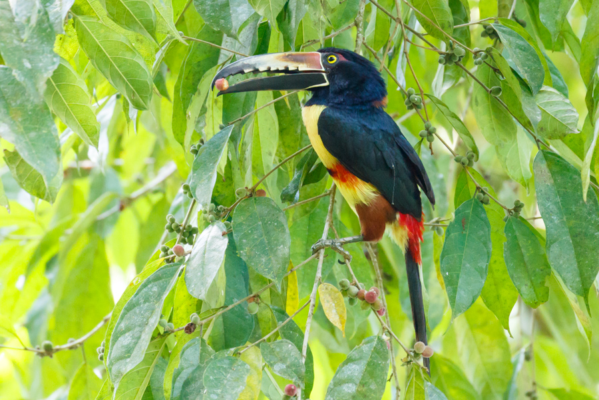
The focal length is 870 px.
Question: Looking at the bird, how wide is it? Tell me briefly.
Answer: The real width of the bird is roughly 8.5 cm.

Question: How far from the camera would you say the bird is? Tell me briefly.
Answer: The estimated depth of the bird from the camera is 88.0 cm.

